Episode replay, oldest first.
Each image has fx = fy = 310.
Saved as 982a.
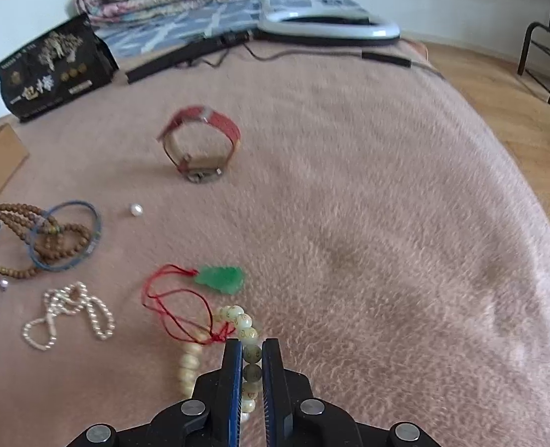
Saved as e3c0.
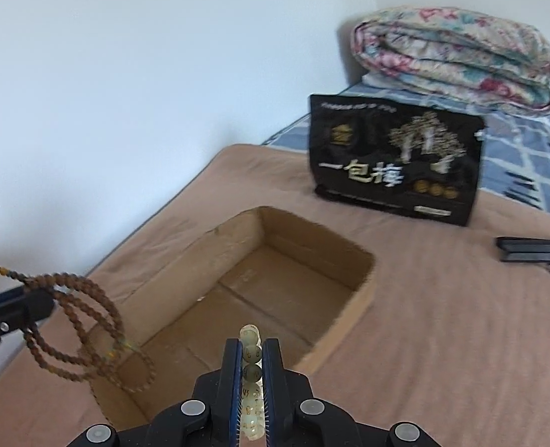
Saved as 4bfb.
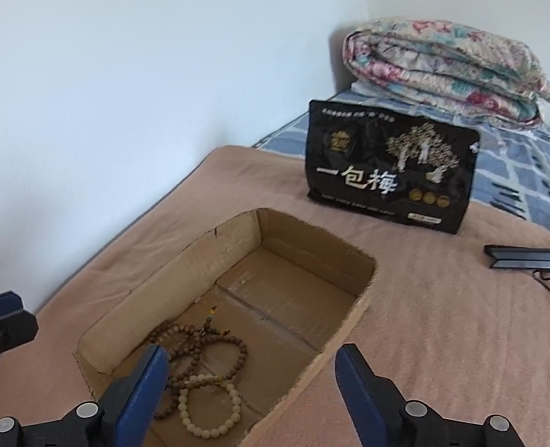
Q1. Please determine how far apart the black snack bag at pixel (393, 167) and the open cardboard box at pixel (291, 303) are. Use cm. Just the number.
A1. 22.3

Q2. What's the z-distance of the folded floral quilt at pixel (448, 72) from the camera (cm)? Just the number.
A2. 79.4

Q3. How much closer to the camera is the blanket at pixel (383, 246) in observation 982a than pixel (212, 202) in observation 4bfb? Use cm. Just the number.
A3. 30.8

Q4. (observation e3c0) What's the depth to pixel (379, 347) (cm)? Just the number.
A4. 25.6

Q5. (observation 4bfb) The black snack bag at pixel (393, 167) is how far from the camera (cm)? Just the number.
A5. 38.2

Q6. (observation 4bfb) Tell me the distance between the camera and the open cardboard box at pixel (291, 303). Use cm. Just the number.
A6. 31.1

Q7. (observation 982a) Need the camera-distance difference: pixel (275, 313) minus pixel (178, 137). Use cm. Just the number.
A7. -11.9

